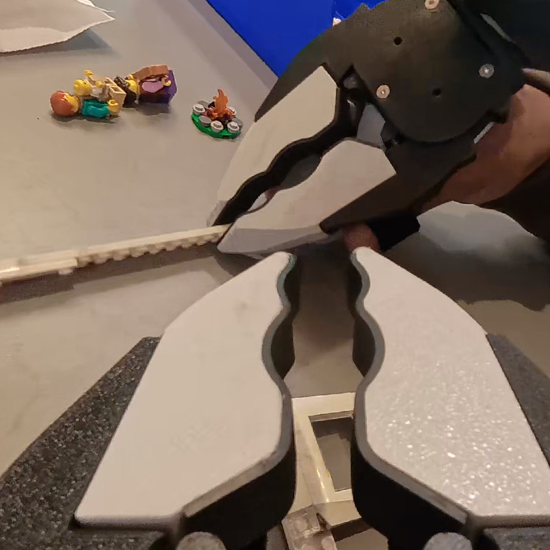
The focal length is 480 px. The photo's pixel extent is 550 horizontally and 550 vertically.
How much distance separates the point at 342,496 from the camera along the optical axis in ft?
0.535

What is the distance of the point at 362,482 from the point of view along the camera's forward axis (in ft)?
0.235

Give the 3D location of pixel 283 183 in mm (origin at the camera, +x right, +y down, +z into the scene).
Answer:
(7, -45, 242)

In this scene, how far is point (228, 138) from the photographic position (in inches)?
12.53

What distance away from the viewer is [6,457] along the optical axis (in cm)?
15.7

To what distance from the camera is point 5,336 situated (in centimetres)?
18.3

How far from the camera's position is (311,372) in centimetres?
21.3

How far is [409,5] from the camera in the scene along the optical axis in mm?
203

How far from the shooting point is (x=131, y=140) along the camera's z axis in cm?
28.3

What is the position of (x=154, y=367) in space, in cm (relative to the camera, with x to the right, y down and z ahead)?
(-2.1, 1.7, 9.0)

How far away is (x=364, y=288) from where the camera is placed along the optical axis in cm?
10.7

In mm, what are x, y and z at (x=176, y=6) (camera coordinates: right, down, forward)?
(-78, -226, 428)
